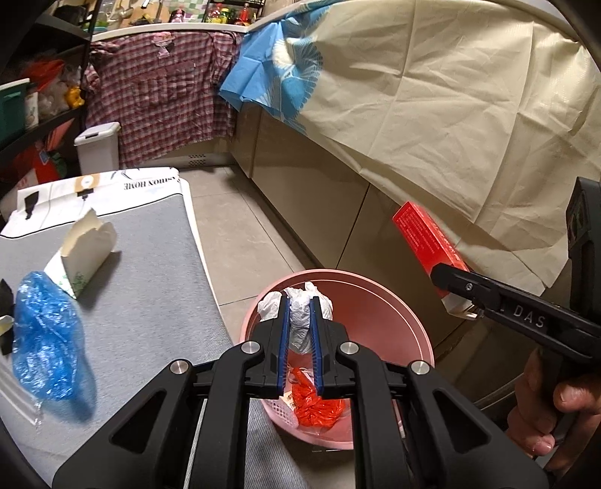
<question>Estimate the distance that separates point (322, 121) and point (254, 401). [inches]</question>
<answer>17.9 inches.</answer>
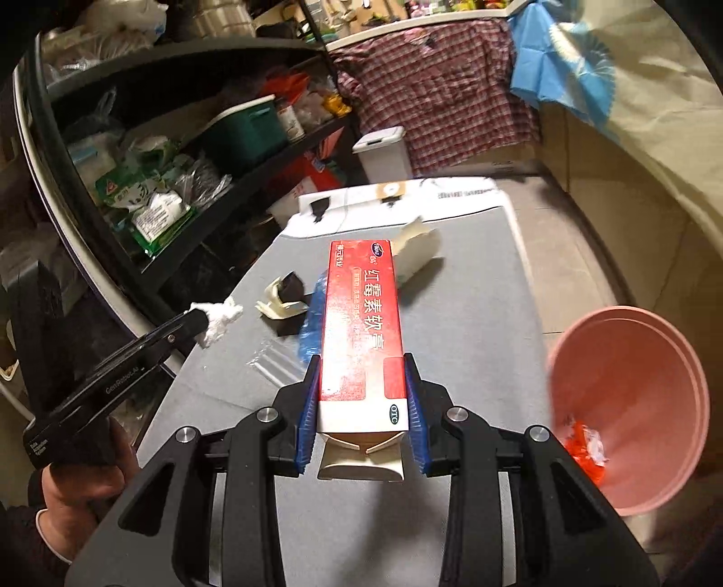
<question>Estimate the distance that separates point (485, 168) and point (249, 216). [inches]</question>
<answer>42.0 inches.</answer>
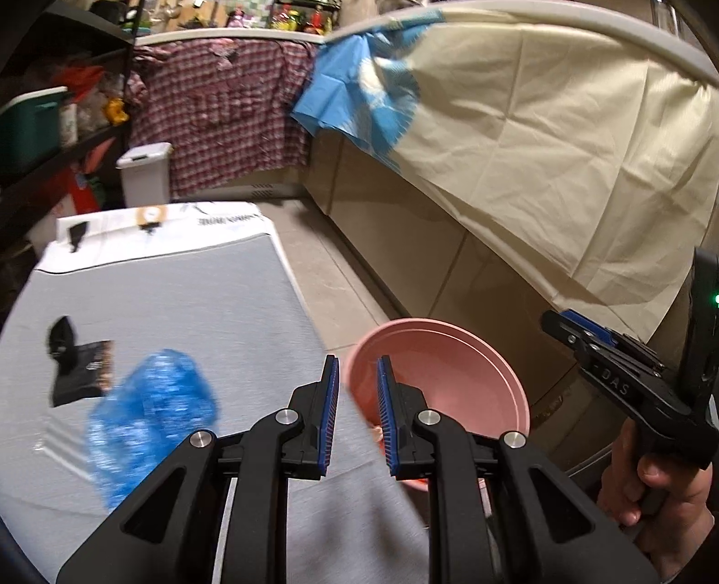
<question>Estimate the distance that separates point (459, 174) and point (350, 310). [inches]</question>
<answer>19.8 inches.</answer>
